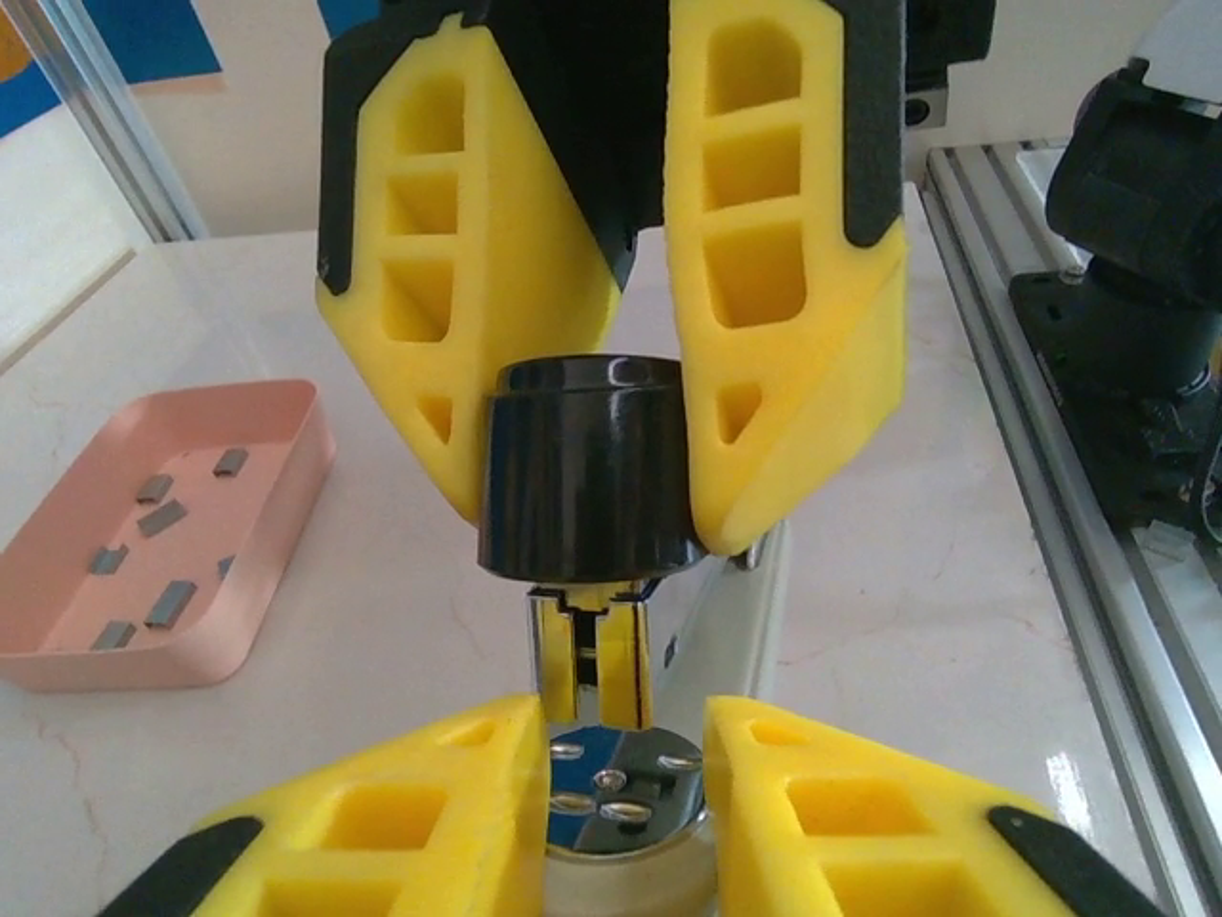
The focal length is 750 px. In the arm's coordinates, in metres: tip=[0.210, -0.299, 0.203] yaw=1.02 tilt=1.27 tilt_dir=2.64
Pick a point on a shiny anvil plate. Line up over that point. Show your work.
Shiny anvil plate: pixel (611, 793)
Spot straight below the gripper: (624, 737)
Gap right in the image ≈ -0.003 m
Gap up in the image ≈ -0.005 m
Image right, in the arm's axes = (cos(yaw), sin(yaw)) = (cos(1.02), sin(1.02)) = (0.523, 0.852)
Image up, in the arm's axes = (-sin(yaw), cos(yaw)) = (-0.852, 0.523)
Move = gap right * image right + gap up * image up = -0.003 * (0.523, 0.852) + (-0.005) * (-0.852, 0.523) = (0.003, -0.005) m
New position = tip + move = (0.210, -0.299) + (0.003, -0.005) = (0.213, -0.304) m
Distance to move = sqrt(0.003^2 + (-0.005)^2) = 0.006 m
Lined up to begin with (within 0.02 m)? 0.006 < 0.02, so yes
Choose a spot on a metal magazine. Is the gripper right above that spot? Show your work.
Metal magazine: pixel (596, 658)
Spot straight below the gripper: (624, 737)
Gap right in the image ≈ -0.001 m
Gap up in the image ≈ 0.004 m
Image right, in the arm's axes = (cos(yaw), sin(yaw)) = (cos(1.02), sin(1.02)) = (0.523, 0.852)
Image up, in the arm's axes = (-sin(yaw), cos(yaw)) = (-0.852, 0.523)
Move = gap right * image right + gap up * image up = -0.001 * (0.523, 0.852) + 0.004 * (-0.852, 0.523) = (-0.004, 0.001) m
New position = tip + move = (0.210, -0.299) + (-0.004, 0.001) = (0.206, -0.298) m
Distance to move = sqrt((-0.004)^2 + 0.001^2) = 0.004 m
Lined up (within 0.02 m)? 0.004 < 0.02, so yes
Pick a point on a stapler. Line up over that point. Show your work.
Stapler: pixel (583, 467)
Spot straight below the gripper: (624, 737)
Gap right in the image ≈ 0.001 m
Gap up in the image ≈ 0.014 m
Image right, in the arm's axes = (cos(yaw), sin(yaw)) = (cos(1.02), sin(1.02)) = (0.523, 0.852)
Image up, in the arm's axes = (-sin(yaw), cos(yaw)) = (-0.852, 0.523)
Move = gap right * image right + gap up * image up = 0.001 * (0.523, 0.852) + 0.014 * (-0.852, 0.523) = (-0.011, 0.008) m
New position = tip + move = (0.210, -0.299) + (-0.011, 0.008) = (0.199, -0.291) m
Distance to move = sqrt((-0.011)^2 + 0.008^2) = 0.014 m
Lined up to begin with (within 0.02 m)? 0.014 < 0.02, so yes
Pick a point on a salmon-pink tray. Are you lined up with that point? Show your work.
Salmon-pink tray: pixel (268, 409)
Spot straight below the gripper: (624, 737)
Gap right in the image ≈ -0.237 m
Gap up in the image ≈ 0.300 m
Image right, in the arm's axes = (cos(yaw), sin(yaw)) = (cos(1.02), sin(1.02)) = (0.523, 0.852)
Image up, in the arm's axes = (-sin(yaw), cos(yaw)) = (-0.852, 0.523)
Move = gap right * image right + gap up * image up = -0.237 * (0.523, 0.852) + 0.300 * (-0.852, 0.523) = (-0.380, -0.045) m
New position = tip + move = (0.210, -0.299) + (-0.380, -0.045) = (-0.170, -0.344) m
Distance to move = sqrt((-0.380)^2 + (-0.045)^2) = 0.383 m
Lined up (within 0.02 m)? 0.383 >= 0.02, so no
